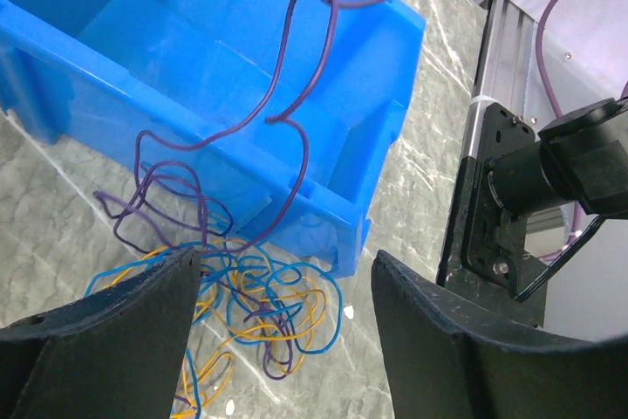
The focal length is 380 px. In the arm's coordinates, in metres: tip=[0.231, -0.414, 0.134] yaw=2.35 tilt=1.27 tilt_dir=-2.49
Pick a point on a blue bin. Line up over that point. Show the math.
Blue bin: at (105, 69)
Going straight down, the gripper lands at: (221, 293)
Error right in the image ≈ -0.076 m
Error up in the image ≈ 0.065 m
Image right, in the arm's axes = (cos(yaw), sin(yaw)) = (cos(2.35), sin(2.35)) = (-0.703, 0.711)
Image up, in the arm's axes = (-sin(yaw), cos(yaw)) = (-0.711, -0.703)
Move = error right * image right + error up * image up = -0.076 * (-0.703, 0.711) + 0.065 * (-0.711, -0.703) = (0.007, -0.100) m
Goal = tip + move = (0.231, -0.414) + (0.007, -0.100) = (0.238, -0.514) m
Length of the move = sqrt(0.007^2 + (-0.100)^2) = 0.100 m
Already lined up (within 0.02 m)? 0.100 >= 0.02, so no
